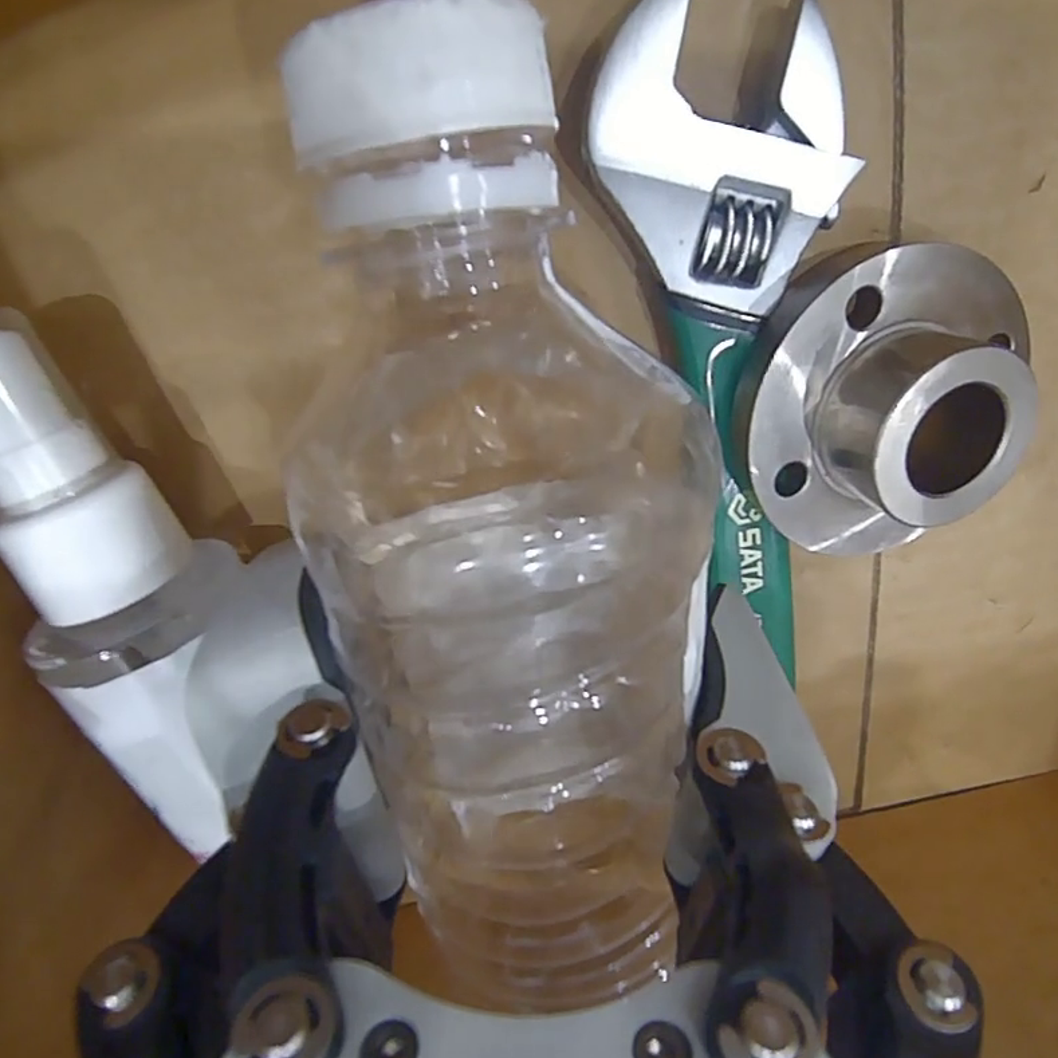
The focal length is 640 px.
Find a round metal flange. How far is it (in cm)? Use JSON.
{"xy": [892, 405], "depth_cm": 10.1}
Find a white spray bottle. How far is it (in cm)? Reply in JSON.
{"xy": [62, 490], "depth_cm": 10.4}
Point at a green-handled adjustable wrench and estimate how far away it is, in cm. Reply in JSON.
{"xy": [728, 220], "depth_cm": 10.2}
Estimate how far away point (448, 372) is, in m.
0.085
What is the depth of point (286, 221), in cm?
10.7
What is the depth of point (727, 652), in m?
0.118
